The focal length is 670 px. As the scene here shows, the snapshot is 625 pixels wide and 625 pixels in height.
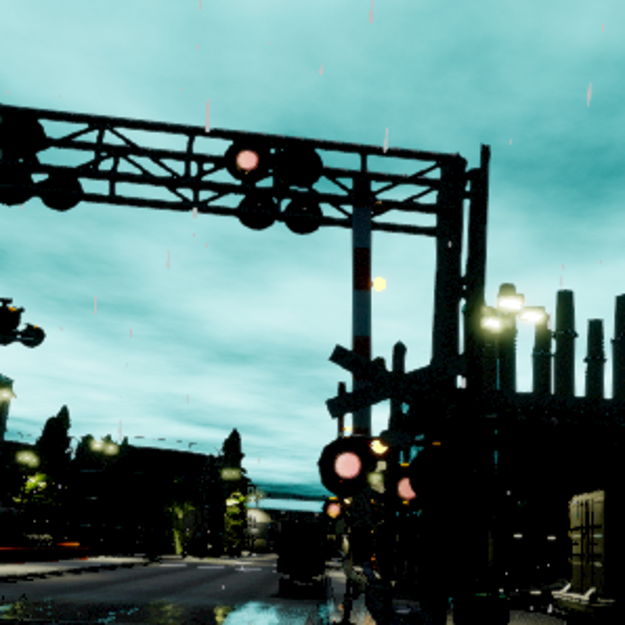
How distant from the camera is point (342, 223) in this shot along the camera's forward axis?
11.8 m

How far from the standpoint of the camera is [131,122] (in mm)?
11537

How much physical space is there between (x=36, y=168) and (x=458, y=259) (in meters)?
6.65

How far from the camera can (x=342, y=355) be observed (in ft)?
29.4

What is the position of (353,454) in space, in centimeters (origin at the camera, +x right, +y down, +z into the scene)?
(55, 183, 839)

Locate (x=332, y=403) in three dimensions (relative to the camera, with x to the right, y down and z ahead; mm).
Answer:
(298, 1222, 8710)

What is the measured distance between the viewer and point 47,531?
75.8 m

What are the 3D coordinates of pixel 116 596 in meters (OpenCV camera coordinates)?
(-8.10, 11.97, 27.69)

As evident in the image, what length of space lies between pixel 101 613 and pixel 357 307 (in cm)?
1771

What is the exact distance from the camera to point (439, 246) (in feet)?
36.6

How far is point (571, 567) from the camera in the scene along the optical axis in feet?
55.7

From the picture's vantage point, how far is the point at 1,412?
200ft

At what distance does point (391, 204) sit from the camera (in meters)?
11.0

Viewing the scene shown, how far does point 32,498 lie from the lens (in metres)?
76.0

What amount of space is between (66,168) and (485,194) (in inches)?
258
